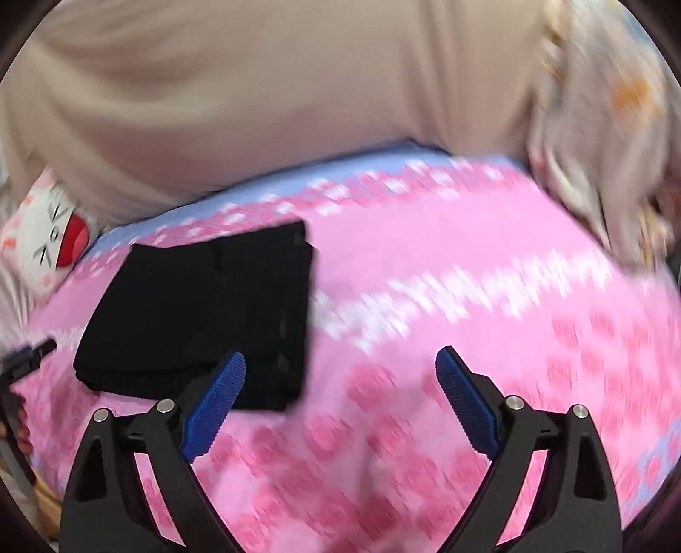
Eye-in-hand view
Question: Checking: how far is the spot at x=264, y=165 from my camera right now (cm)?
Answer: 47.7 cm.

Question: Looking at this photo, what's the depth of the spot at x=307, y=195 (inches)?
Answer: 17.5 in.

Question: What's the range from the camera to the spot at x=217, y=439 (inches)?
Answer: 6.1 in.

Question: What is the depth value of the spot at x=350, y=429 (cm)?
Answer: 15.3 cm.

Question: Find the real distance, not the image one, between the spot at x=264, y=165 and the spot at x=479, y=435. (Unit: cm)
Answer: 53.4 cm.

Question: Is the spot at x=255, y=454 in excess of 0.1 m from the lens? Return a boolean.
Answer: True

